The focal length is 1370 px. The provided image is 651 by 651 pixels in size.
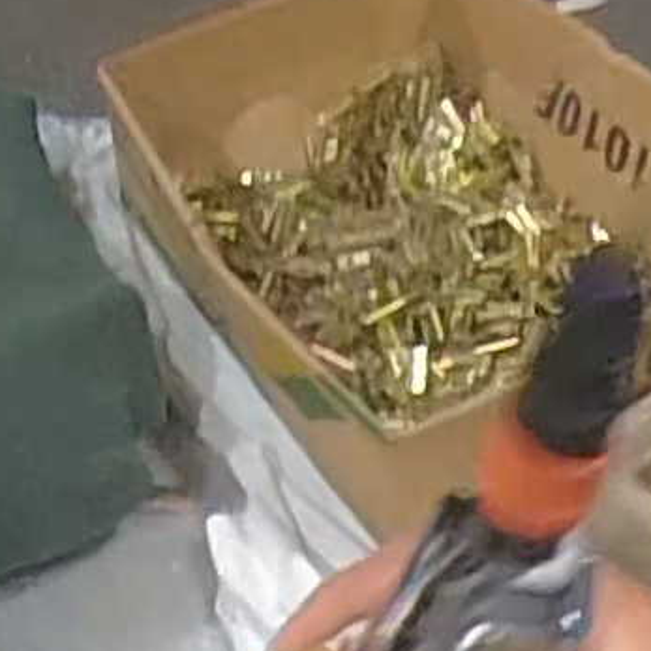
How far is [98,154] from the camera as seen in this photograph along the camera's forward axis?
98.6 centimetres

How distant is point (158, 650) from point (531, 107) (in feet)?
1.475

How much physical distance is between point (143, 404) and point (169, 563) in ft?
0.284

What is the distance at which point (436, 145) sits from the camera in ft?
3.151

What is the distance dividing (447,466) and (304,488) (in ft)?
0.424

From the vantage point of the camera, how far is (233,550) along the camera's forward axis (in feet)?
2.406

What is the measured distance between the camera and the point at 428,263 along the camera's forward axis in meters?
0.877

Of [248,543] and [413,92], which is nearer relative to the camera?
[248,543]

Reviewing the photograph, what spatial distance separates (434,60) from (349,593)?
67.1cm

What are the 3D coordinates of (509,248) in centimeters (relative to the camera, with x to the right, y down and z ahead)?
(11.9, -5.0, 88.3)

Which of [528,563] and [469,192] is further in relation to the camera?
[469,192]

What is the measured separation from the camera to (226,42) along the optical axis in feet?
3.123

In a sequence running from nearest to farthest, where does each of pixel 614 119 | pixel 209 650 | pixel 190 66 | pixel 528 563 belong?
pixel 528 563 → pixel 209 650 → pixel 614 119 → pixel 190 66

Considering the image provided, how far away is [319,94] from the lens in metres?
1.003

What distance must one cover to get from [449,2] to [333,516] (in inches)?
16.85

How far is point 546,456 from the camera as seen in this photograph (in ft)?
1.014

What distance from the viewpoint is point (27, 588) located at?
28.82 inches

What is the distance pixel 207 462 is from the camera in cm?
77.8

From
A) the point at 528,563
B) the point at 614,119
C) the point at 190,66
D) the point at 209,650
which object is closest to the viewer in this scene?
the point at 528,563

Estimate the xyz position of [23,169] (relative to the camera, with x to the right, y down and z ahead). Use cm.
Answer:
(-20.0, -10.3, 89.6)

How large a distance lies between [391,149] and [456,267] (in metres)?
0.128

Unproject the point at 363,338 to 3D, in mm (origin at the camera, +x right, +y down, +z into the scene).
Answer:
(23, 8, 829)
